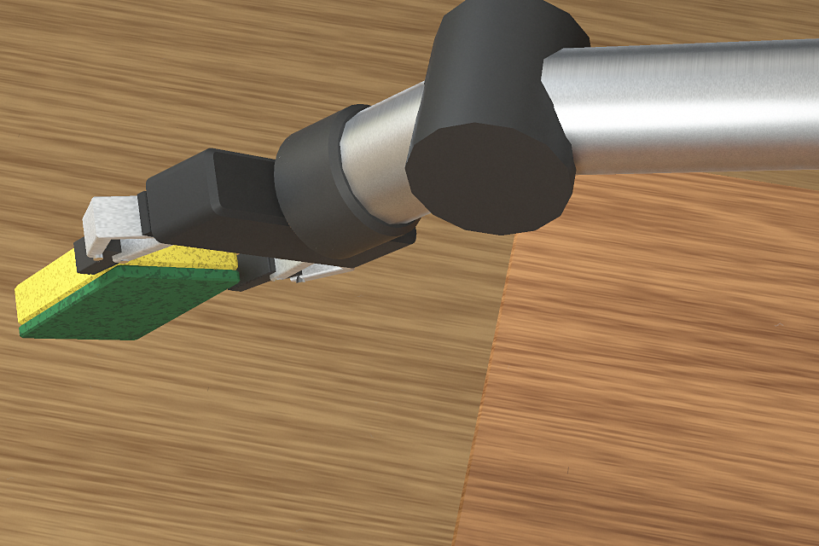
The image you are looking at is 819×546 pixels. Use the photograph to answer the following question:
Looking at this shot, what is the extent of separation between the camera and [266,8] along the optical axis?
2.426m

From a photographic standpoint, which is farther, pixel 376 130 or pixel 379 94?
pixel 379 94

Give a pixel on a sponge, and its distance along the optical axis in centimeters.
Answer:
[121,294], 98.6 centimeters

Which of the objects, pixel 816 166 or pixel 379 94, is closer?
pixel 816 166

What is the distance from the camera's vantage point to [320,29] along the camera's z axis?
2.407m

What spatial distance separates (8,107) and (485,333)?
61.7 centimetres

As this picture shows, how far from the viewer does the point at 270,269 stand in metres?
1.012

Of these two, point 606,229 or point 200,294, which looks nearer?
point 200,294

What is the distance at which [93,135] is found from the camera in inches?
90.41

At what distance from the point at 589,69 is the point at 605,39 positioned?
159.8cm

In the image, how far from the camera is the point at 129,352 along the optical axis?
6.933 ft

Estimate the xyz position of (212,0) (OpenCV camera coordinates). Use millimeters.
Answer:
(-234, -325, 2432)

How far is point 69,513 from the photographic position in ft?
6.540

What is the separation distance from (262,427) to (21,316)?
103.8cm

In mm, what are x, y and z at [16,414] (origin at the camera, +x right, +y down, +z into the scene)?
(-397, 143, 2063)

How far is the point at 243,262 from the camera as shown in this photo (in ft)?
3.362

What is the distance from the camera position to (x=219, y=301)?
2157mm

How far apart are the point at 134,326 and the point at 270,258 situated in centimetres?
8.6
